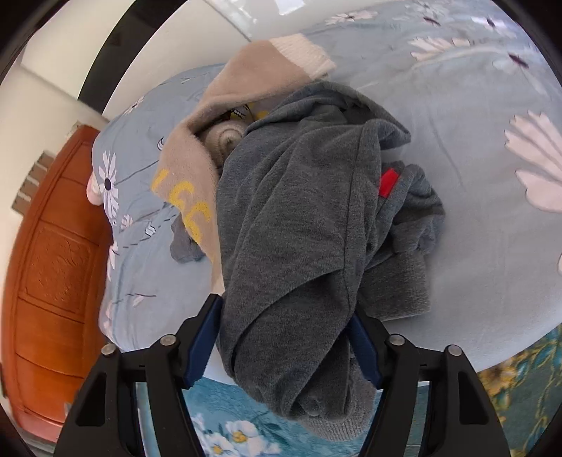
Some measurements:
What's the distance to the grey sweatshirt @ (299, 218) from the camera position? The depth is 12.2 cm.
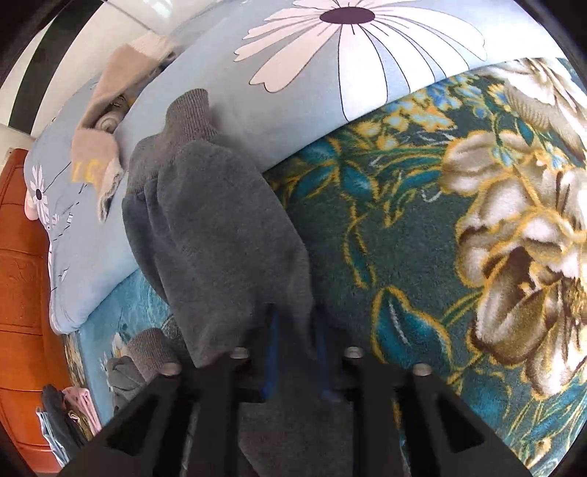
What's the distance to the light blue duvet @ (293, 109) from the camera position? The depth is 12.1 cm.
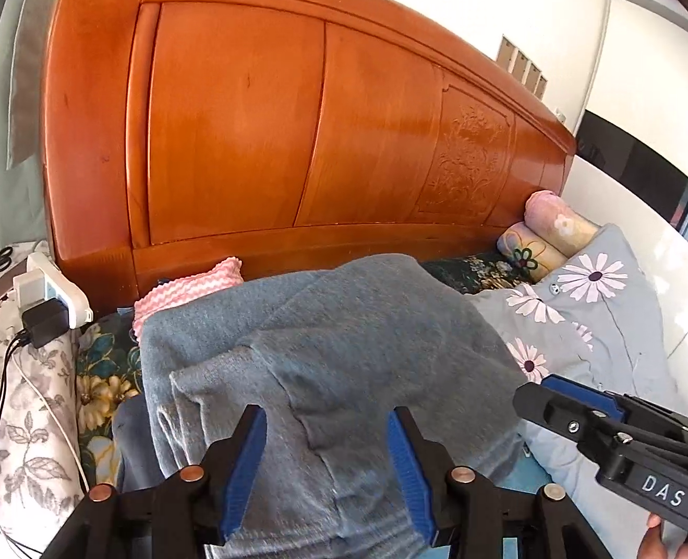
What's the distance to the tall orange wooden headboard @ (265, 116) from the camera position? The depth is 41.9 cm.
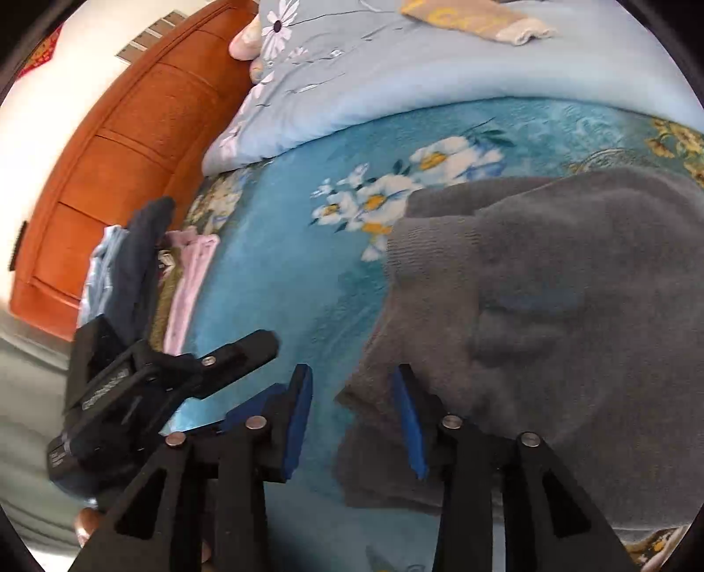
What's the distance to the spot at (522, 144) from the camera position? The depth is 17.4 cm.
